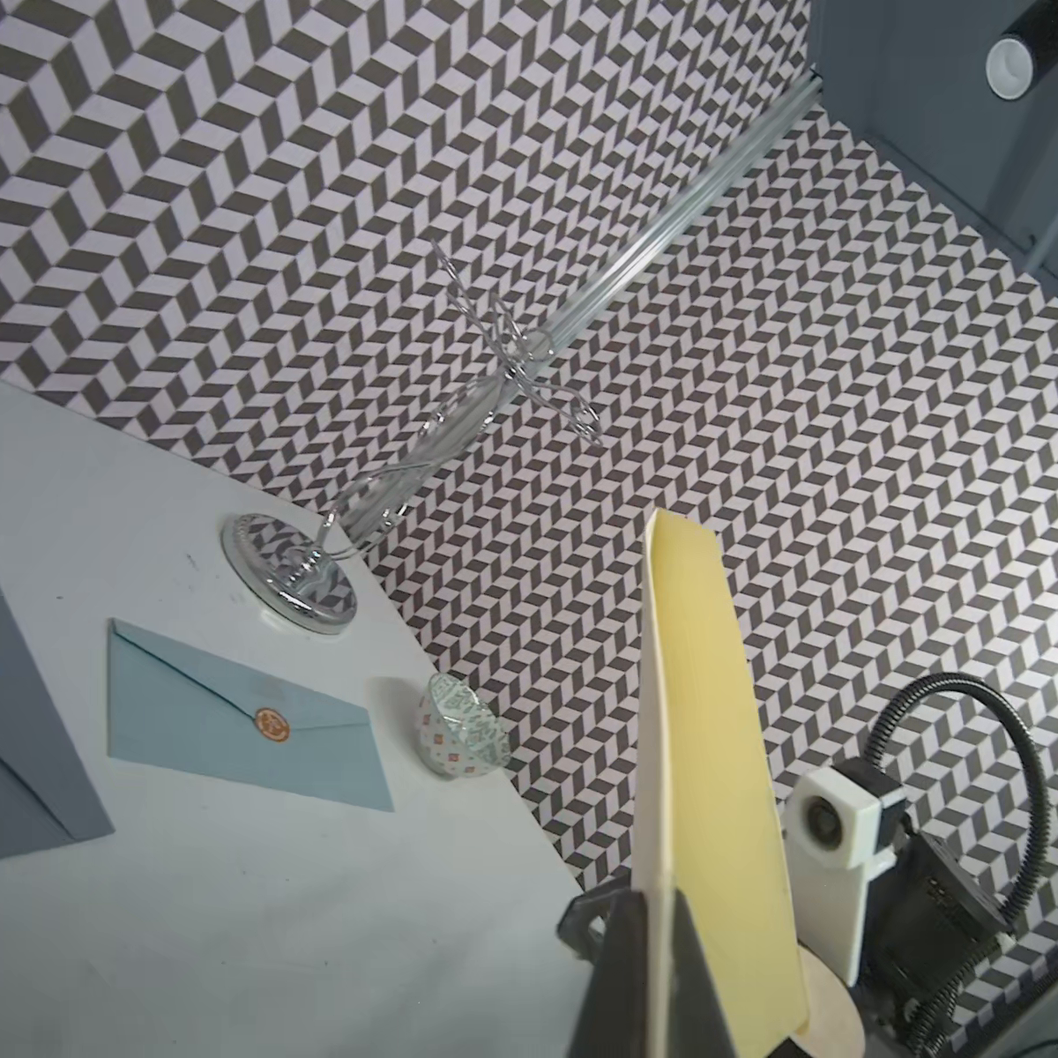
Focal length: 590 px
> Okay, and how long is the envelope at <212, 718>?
around 21.2 centimeters
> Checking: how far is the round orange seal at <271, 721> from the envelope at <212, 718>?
around 4.8 centimeters
